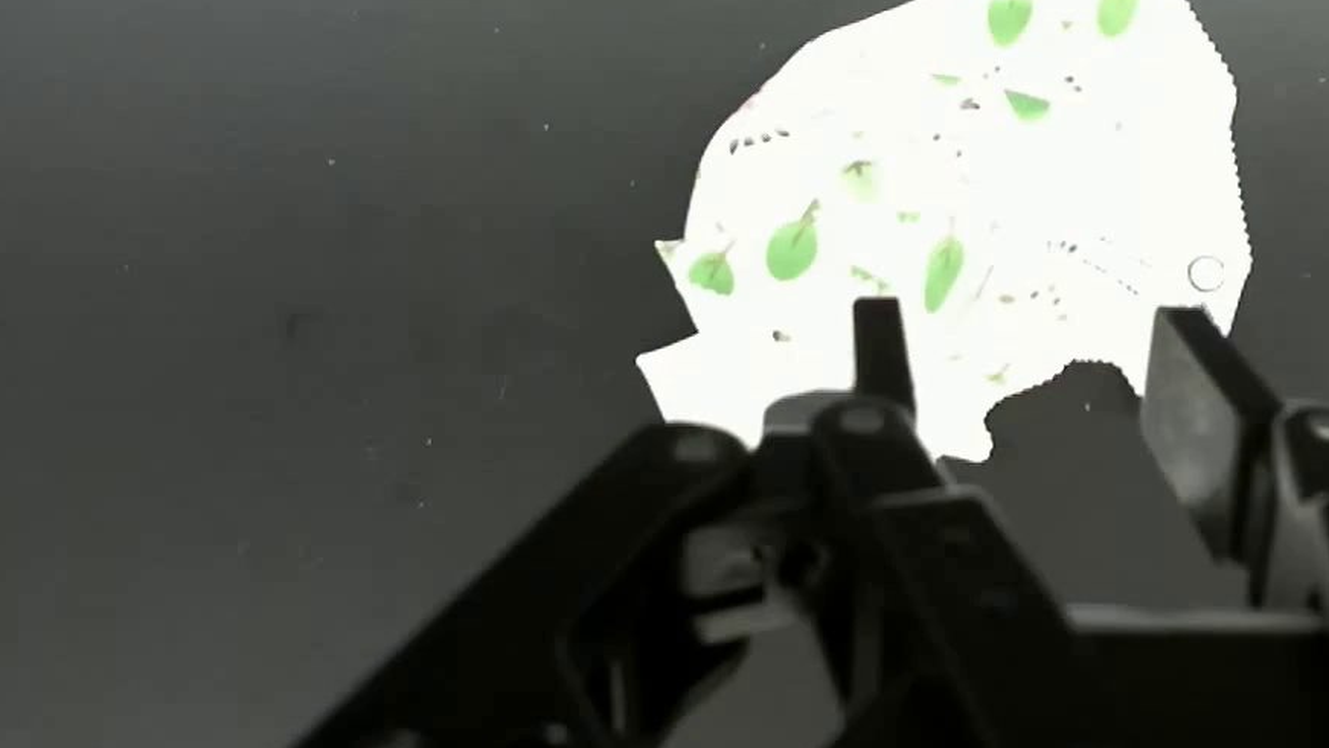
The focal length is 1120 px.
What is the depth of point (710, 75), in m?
0.312
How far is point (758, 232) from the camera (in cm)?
31.6
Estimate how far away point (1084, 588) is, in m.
0.336
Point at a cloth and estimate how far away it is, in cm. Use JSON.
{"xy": [1067, 182], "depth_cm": 30.9}
